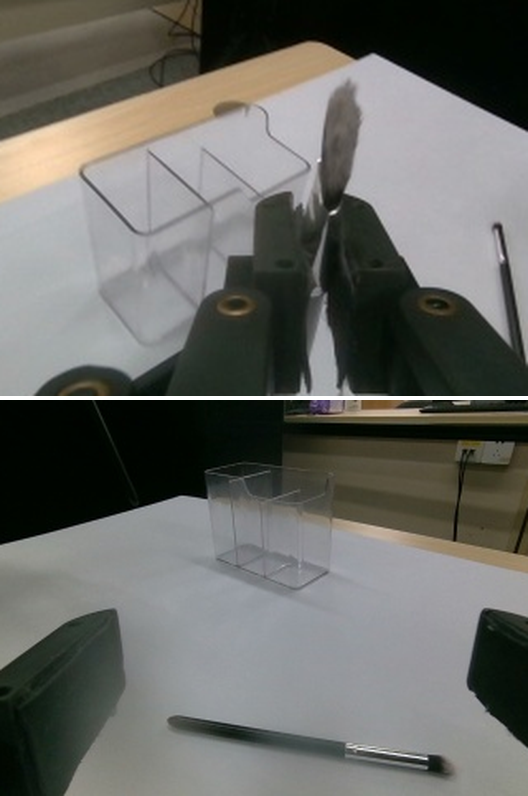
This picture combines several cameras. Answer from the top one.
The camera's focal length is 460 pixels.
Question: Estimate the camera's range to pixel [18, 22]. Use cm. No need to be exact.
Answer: Depth: 138 centimeters.

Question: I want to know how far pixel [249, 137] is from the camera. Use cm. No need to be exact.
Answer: About 32 centimeters from the camera.

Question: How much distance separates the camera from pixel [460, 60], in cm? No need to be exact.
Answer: Roughly 107 centimeters.

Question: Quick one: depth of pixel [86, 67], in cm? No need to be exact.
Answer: Around 179 centimeters.

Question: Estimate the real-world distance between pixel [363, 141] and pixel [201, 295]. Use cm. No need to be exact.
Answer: Looks like 27 centimeters.

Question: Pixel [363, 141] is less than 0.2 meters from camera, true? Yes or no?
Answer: no

